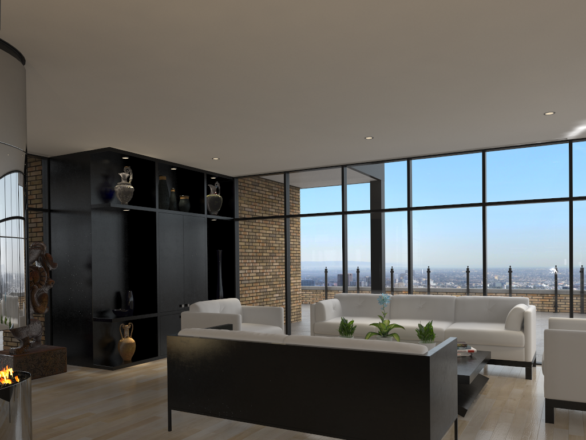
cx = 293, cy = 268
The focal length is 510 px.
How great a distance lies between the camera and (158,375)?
19.4ft

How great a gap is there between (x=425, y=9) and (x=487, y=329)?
12.7ft

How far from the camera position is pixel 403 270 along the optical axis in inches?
280

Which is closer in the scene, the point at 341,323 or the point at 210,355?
the point at 210,355

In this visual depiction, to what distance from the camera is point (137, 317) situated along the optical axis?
6.54m

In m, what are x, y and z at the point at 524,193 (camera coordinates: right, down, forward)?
(2.91, -0.94, 6.35)

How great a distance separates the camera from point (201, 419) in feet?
13.9

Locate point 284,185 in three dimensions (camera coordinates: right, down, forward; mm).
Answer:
(-131, -1299, 7956)

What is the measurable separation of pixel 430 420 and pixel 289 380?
95 centimetres

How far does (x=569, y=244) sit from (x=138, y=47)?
5.31m

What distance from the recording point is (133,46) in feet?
10.9

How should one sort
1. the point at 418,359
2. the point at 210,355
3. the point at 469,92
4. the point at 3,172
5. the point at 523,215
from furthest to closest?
the point at 523,215 > the point at 469,92 > the point at 210,355 > the point at 3,172 > the point at 418,359

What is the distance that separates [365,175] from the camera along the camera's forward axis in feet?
24.1

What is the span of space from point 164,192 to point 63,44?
389 cm

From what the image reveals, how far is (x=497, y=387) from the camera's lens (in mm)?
5192

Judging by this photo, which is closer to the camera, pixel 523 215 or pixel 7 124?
pixel 7 124

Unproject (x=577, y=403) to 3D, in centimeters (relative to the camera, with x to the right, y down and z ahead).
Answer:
(221, 104, 392)

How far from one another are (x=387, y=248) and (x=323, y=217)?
1.12 meters

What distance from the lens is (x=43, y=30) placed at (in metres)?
3.09

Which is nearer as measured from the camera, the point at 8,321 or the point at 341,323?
the point at 8,321

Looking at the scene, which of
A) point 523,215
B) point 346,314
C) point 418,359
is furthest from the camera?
point 346,314

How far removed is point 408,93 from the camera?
4.33 m

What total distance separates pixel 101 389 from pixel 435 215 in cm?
470
